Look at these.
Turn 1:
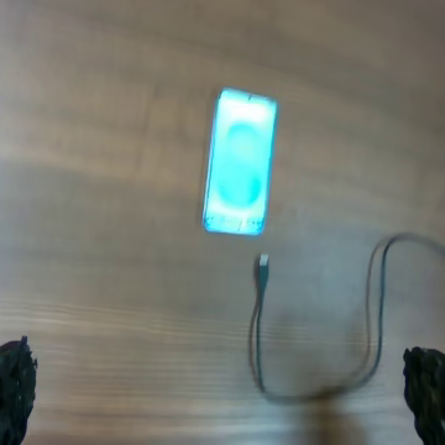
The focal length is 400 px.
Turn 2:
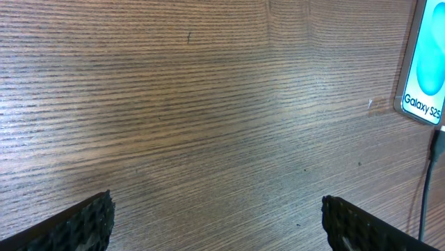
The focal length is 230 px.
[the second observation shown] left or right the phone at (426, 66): Right
